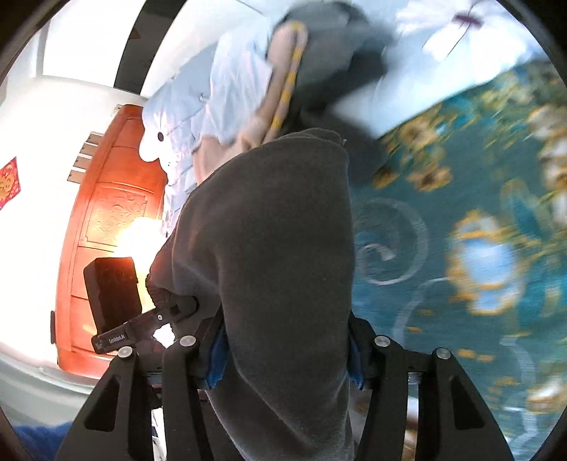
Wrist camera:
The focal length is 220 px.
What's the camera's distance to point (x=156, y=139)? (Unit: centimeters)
75.2
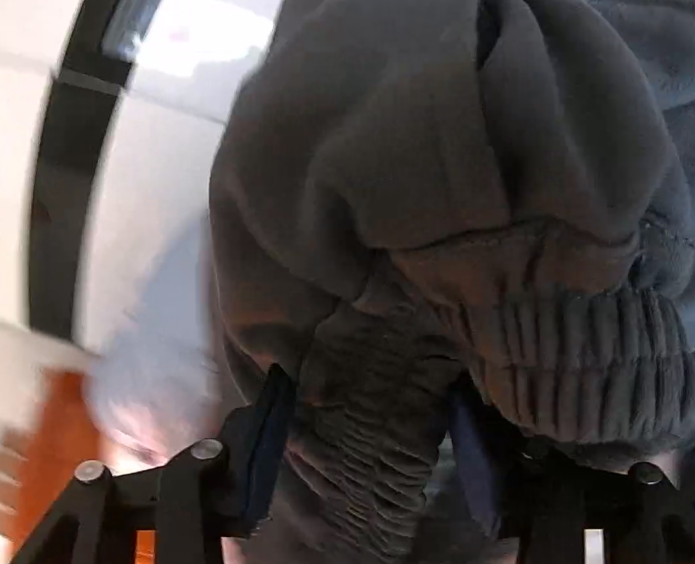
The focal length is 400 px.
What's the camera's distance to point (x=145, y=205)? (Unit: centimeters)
120.1
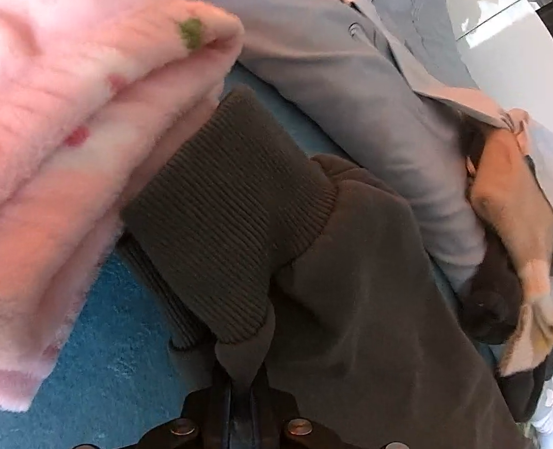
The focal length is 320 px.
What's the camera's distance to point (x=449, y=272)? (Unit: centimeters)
27.1
